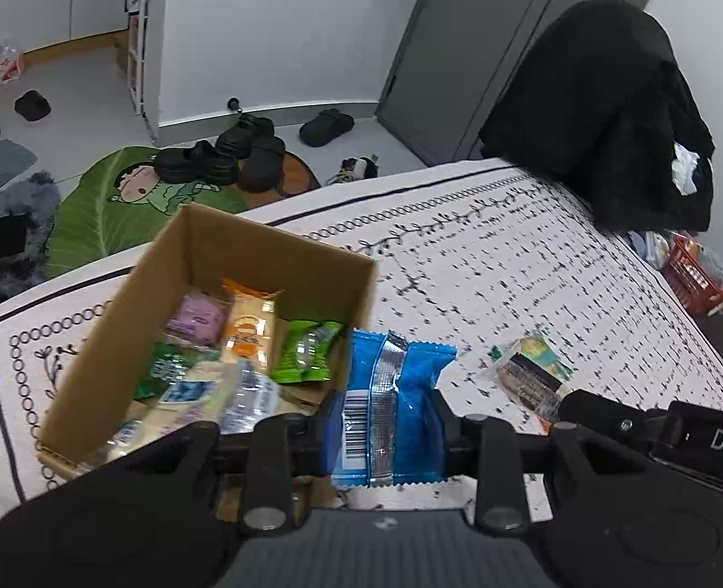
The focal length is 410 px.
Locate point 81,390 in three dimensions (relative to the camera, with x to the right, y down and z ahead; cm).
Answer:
(-16.2, 5.4, 18.9)

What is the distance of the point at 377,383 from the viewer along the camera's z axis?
0.467 ft

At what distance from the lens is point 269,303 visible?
30.7cm

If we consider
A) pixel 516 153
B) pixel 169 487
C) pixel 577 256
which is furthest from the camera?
pixel 516 153

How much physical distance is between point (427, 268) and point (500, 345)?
117 mm

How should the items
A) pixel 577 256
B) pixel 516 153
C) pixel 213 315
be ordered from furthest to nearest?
1. pixel 516 153
2. pixel 577 256
3. pixel 213 315

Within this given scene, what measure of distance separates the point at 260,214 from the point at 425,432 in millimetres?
352

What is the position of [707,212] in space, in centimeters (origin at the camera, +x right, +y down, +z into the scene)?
(73.8, -18.1, 62.5)

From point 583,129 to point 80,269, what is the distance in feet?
2.279

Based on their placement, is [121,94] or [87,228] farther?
[121,94]

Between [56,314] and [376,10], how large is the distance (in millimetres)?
1466

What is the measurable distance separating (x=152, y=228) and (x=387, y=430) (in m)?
1.023

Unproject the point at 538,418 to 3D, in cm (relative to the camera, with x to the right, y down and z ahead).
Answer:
(16.6, 11.8, 34.6)

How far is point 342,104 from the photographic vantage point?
1.522 m

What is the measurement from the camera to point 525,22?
39.45 inches

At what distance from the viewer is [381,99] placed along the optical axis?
162.6 centimetres

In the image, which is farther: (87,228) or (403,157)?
(403,157)

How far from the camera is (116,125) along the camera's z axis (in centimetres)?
120.4

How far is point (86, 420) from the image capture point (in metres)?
0.195

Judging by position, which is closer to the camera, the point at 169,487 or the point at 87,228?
the point at 169,487

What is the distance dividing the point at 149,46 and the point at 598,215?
1.370m

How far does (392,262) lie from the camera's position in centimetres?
43.1

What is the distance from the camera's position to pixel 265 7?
1025 mm
